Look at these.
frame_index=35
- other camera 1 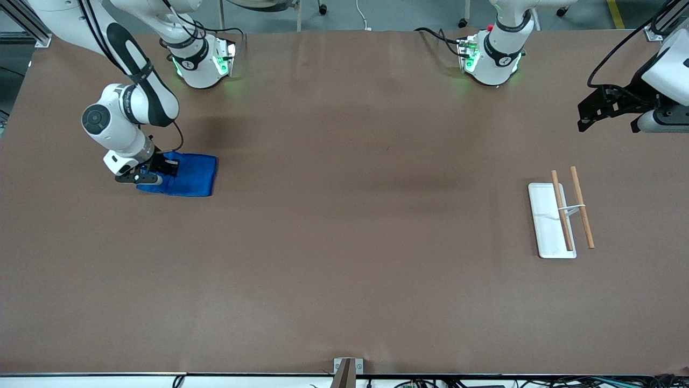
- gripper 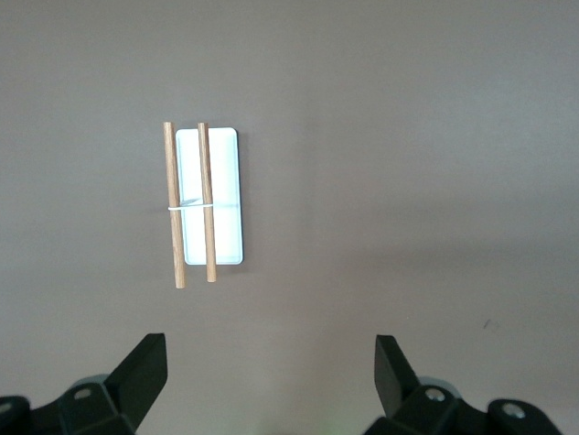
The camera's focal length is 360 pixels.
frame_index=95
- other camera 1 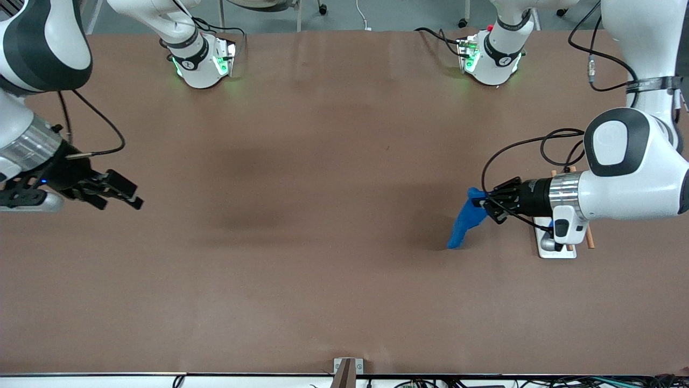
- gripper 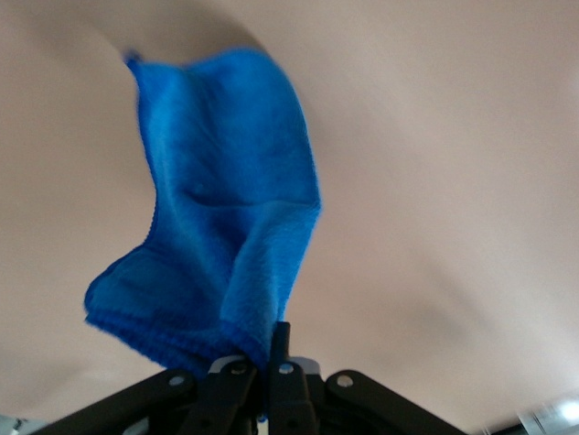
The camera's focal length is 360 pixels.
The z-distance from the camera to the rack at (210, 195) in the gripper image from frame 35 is 561mm.
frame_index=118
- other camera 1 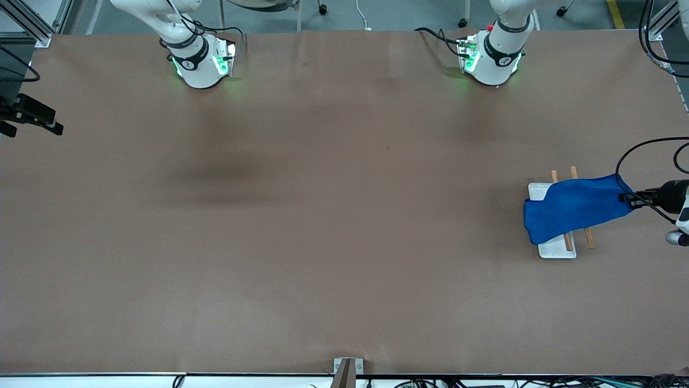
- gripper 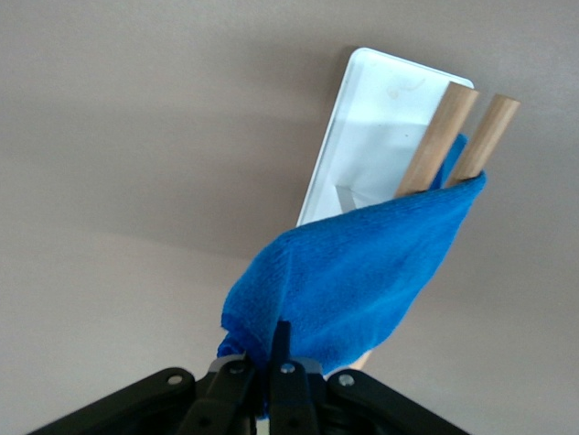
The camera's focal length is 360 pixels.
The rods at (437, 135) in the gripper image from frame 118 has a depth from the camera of 183mm.
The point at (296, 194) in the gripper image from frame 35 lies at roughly 623mm from the camera.
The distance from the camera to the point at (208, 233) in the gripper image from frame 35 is 573mm.
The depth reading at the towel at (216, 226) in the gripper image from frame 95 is 227mm.
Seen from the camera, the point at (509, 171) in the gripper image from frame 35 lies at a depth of 603mm.
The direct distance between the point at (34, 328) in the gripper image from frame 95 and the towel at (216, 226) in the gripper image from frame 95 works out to 459mm.
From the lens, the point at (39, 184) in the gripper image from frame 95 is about 376mm away.
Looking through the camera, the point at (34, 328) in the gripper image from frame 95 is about 512mm away.
